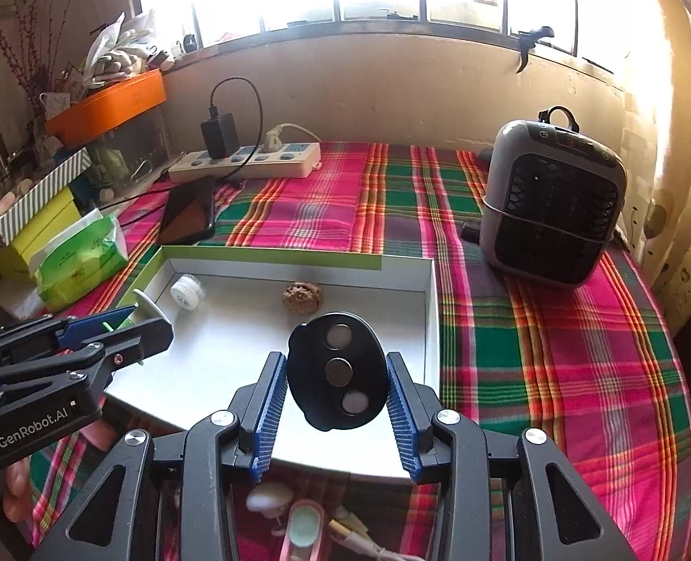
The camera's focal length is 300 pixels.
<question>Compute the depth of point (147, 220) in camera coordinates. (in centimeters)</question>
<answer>It's 35.1 cm away.</answer>
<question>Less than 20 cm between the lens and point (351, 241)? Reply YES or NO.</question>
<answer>NO.</answer>
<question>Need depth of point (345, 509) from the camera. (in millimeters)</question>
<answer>The camera is 126 mm from point (345, 509).</answer>
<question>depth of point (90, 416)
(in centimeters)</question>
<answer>Approximately 6.8 cm.</answer>
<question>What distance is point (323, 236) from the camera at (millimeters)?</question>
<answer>It's roughly 291 mm from the lens.</answer>
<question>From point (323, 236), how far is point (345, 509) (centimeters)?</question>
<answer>I'd say 23.5 cm.</answer>
